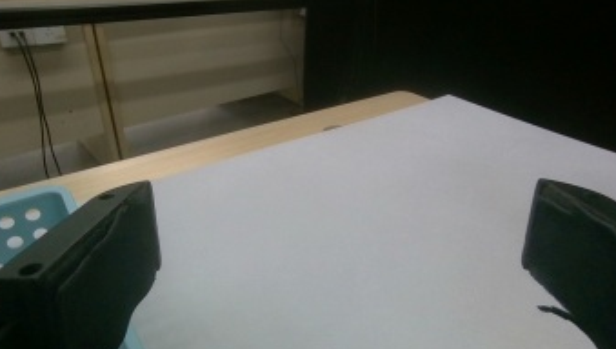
The range from the camera to the spot at column 115, row 95 is 141.0 cm.
Between the spot at column 195, row 282 and the spot at column 39, row 124, the nearer to the camera turns out to be the spot at column 195, row 282.
From the viewpoint, the spot at column 77, row 40 is farther than the spot at column 202, row 288 by approximately 95.9 cm.
